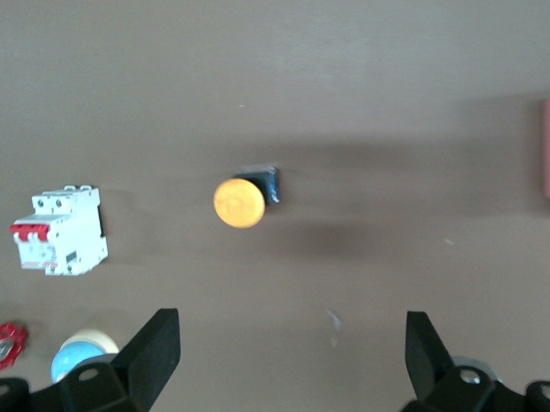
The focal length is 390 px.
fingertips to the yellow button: 15cm
